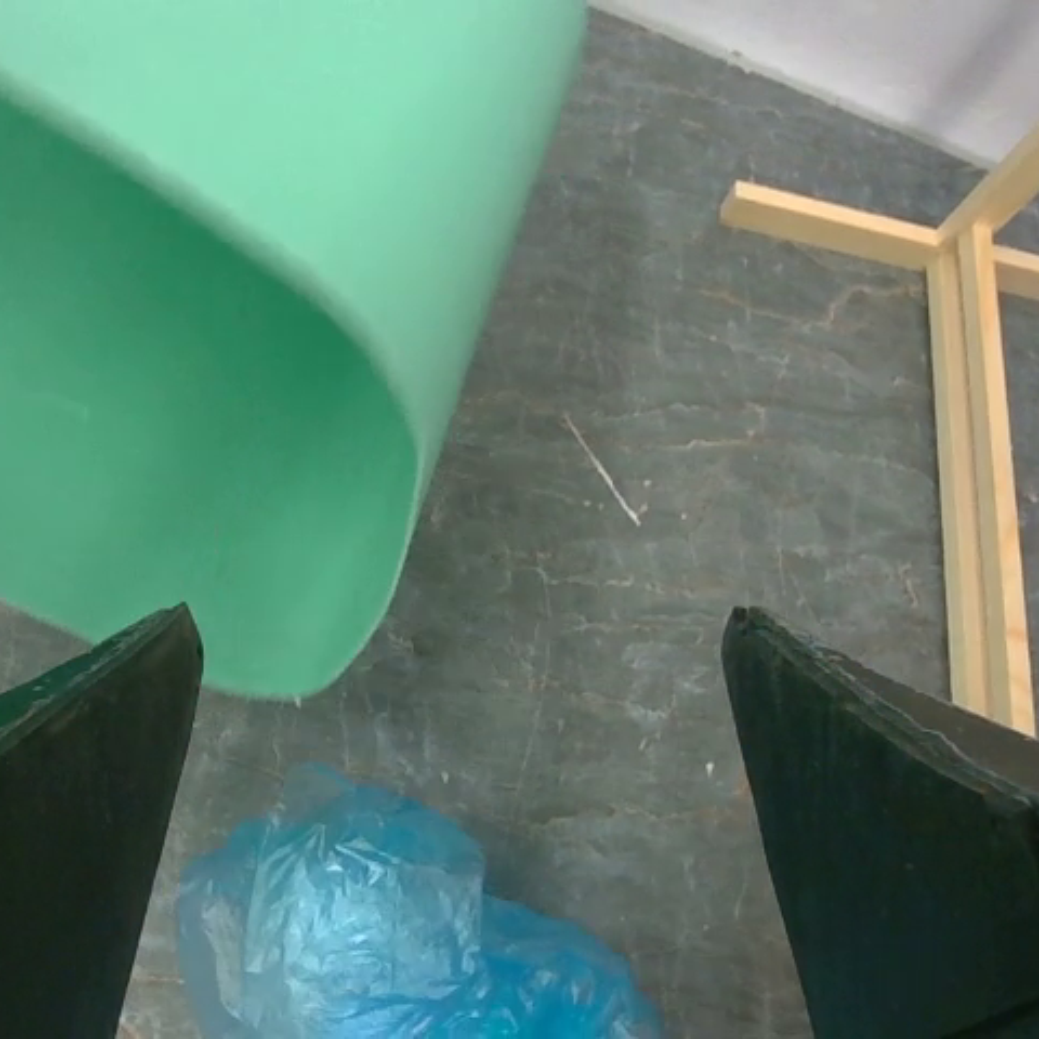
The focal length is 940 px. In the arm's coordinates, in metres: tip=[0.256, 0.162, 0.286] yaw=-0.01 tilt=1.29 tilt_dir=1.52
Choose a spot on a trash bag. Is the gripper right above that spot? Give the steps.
Trash bag: pixel (349, 940)
Where the gripper would land: (371, 807)
Offset right in the image ≈ -0.012 m
Offset up in the image ≈ -0.049 m
Image right, in the arm's axes = (cos(yaw), sin(yaw)) = (cos(-0.01), sin(-0.01)) = (1.000, -0.010)
Image up, in the arm's axes = (-sin(yaw), cos(yaw)) = (0.010, 1.000)
Move = offset right × image right + offset up × image up = -0.012 × (1.000, -0.010) + (-0.049) × (0.010, 1.000) = (-0.012, -0.049) m
Target = tip + move = (0.256, 0.162) + (-0.012, -0.049) = (0.244, 0.113) m
Distance to move = √((-0.012)² + (-0.049)²) = 0.050 m
Lined up (within 0.02 m)? 0.050 ≥ 0.02, so no
